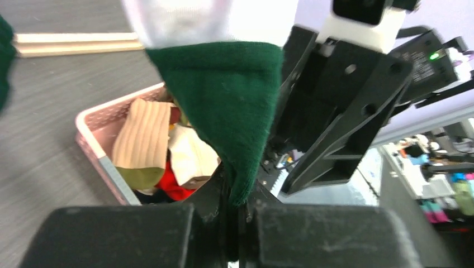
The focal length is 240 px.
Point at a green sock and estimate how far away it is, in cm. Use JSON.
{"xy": [221, 75], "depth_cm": 8.3}
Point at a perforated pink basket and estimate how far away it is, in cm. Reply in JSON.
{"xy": [101, 120], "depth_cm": 37.1}
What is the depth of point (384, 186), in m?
1.13
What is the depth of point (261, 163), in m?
0.62
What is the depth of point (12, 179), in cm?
30.9
